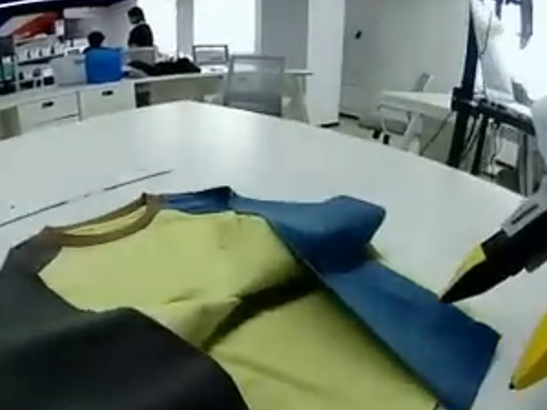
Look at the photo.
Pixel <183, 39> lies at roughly 6.22 metres from the camera.
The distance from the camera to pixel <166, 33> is 6.43 metres.
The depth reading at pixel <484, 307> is 0.29 metres.
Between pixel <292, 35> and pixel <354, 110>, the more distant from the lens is pixel <354, 110>.
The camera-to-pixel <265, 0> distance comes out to 4.38 metres.
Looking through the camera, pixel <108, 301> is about 0.26 metres away.
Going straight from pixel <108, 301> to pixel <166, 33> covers 7.21 metres.
